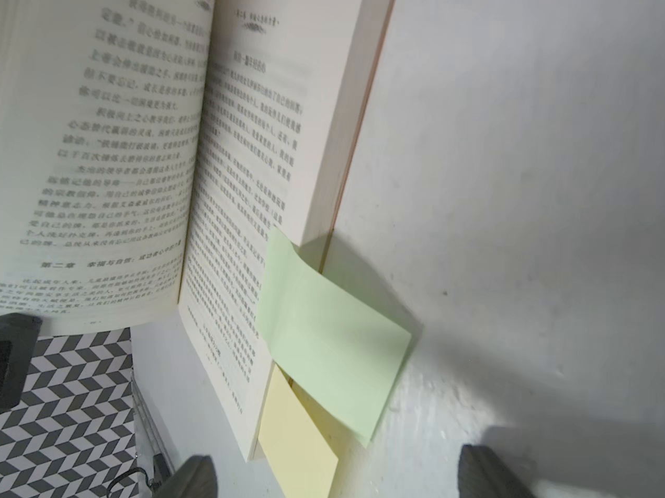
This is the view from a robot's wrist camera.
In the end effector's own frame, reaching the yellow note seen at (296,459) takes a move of 0.5 cm to the left, 5.9 cm down and 4.3 cm forward.
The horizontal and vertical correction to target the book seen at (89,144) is 9.5 cm to the left and 6.2 cm up.
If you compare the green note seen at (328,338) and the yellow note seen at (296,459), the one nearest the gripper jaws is the green note.
